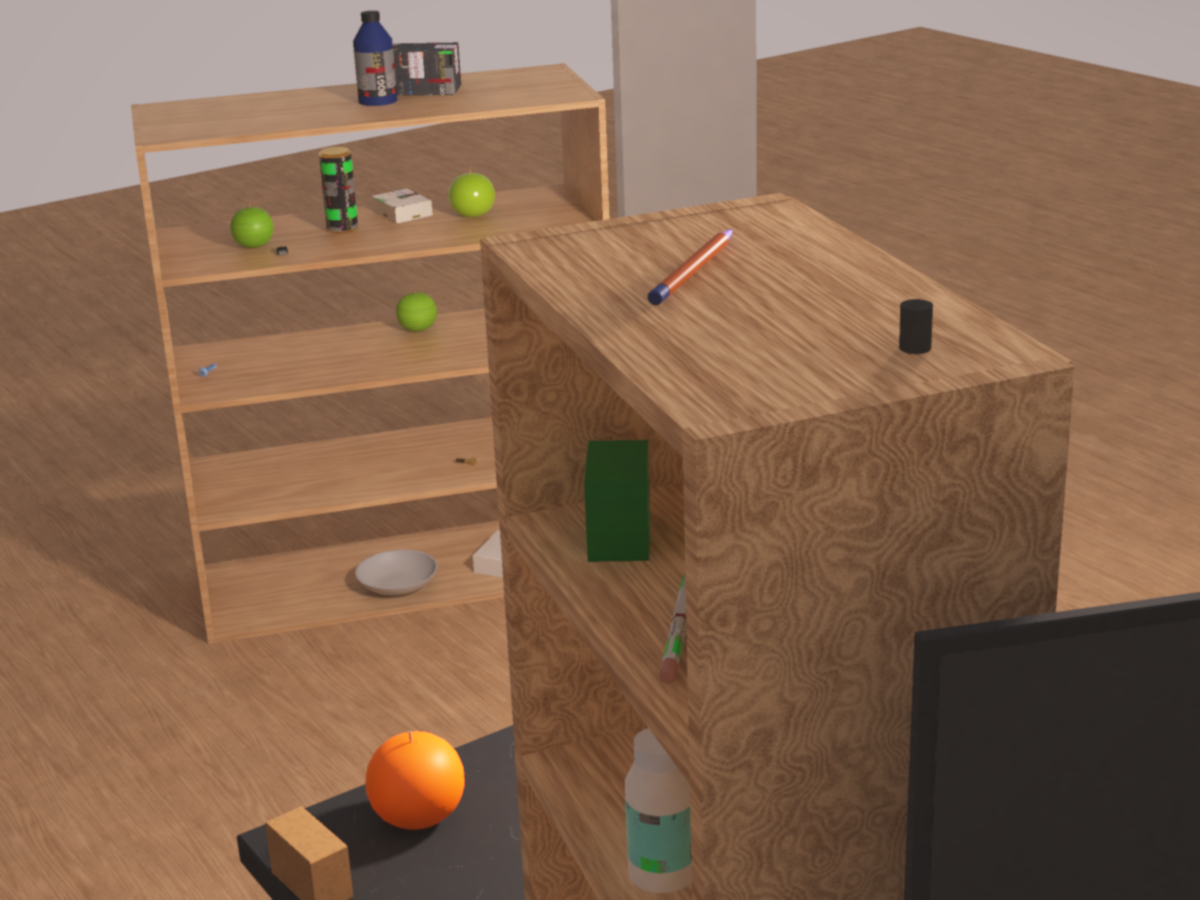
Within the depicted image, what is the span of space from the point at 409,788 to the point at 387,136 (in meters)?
4.83

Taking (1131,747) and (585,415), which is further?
(585,415)

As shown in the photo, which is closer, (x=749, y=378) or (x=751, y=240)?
(x=749, y=378)

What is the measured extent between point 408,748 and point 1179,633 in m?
0.82

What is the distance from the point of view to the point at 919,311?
0.91 metres

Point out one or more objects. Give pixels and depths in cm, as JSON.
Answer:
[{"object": "pen", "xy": [688, 268], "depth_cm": 103.3}, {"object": "block", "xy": [617, 500], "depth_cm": 110.5}]

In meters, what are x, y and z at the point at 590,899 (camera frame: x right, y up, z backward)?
(-0.007, -0.327, -1.331)

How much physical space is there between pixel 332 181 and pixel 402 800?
1.69 m

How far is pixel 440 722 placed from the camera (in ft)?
9.38

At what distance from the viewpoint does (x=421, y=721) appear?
2.86 meters

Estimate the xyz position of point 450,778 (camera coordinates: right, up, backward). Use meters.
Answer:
(-0.122, -0.268, -1.492)

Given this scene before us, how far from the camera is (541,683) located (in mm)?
1243

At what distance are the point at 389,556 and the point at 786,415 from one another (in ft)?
8.16

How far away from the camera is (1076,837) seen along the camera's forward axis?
841mm

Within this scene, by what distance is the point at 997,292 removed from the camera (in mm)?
4517

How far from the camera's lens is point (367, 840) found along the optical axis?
150.7 cm

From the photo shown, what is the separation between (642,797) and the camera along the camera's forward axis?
1.09m
